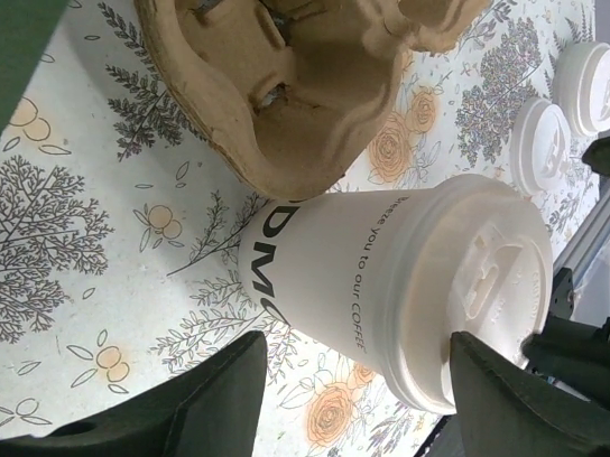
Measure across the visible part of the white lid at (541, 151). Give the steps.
Actual span ~ 8.3 cm
Edge pixels: (541, 98), (541, 190)
Apparent span = 190 - 98 = 92 px
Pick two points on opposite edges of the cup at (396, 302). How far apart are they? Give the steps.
Actual span ~ 11.6 cm
Edge pixels: (279, 319), (550, 281)
Apparent span = sqrt((550 - 279)**2 + (319 - 281)**2) = 274 px
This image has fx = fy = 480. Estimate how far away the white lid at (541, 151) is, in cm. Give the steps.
Depth = focal length * actual span / apparent span = 480 * 8.3 / 92 = 43.3 cm
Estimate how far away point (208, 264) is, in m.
0.221
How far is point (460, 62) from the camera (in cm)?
34.4
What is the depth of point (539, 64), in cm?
43.9
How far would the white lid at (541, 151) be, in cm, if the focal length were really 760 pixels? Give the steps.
Depth = focal length * actual span / apparent span = 760 * 8.3 / 92 = 68.6 cm
